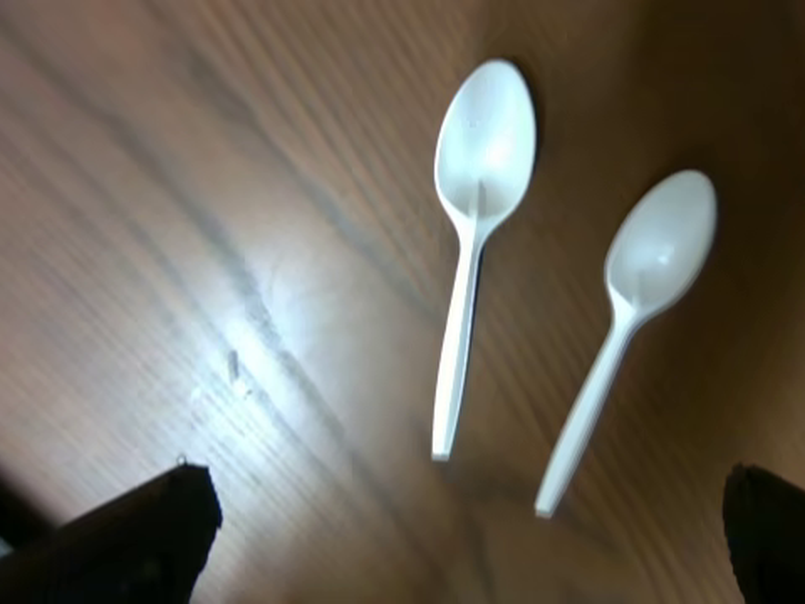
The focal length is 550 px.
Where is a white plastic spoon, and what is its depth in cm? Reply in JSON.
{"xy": [483, 165], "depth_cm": 20.9}
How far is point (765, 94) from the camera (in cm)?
21.8
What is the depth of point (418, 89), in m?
0.21
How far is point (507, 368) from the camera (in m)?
0.24
